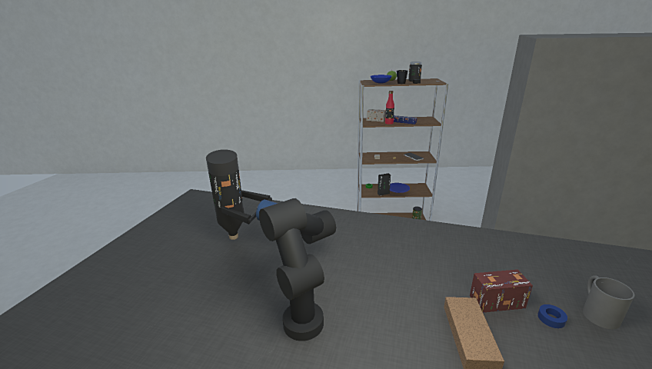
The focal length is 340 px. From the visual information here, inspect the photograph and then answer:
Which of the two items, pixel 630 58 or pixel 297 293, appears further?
pixel 630 58

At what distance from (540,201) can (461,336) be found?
1.63 m

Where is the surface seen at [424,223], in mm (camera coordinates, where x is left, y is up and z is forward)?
(-361, -143, 1251)

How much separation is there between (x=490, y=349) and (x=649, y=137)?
1.76 metres

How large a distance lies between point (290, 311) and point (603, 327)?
2.463ft

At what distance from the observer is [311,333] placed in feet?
2.60

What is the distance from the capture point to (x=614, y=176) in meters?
1.86

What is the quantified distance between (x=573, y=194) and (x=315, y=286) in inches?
74.50

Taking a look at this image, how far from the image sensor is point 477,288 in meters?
0.87

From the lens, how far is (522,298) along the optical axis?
2.805ft

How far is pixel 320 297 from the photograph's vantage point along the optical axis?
36.35 inches

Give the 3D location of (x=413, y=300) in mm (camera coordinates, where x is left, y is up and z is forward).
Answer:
(-232, -310, 905)

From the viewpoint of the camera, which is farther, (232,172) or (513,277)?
(232,172)

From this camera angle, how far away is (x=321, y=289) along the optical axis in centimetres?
95.3

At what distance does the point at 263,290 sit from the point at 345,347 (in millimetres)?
293

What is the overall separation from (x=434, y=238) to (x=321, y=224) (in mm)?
451

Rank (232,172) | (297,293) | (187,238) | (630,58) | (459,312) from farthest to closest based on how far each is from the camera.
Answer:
1. (630,58)
2. (187,238)
3. (232,172)
4. (459,312)
5. (297,293)

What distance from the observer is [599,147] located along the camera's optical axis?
182.9cm

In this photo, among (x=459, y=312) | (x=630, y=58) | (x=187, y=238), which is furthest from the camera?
(x=630, y=58)

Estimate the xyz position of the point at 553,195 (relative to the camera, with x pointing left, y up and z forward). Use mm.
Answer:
(-1337, -66, 2001)

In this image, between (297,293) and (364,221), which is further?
(364,221)

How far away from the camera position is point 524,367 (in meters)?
0.72

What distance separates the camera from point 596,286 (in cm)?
81.0
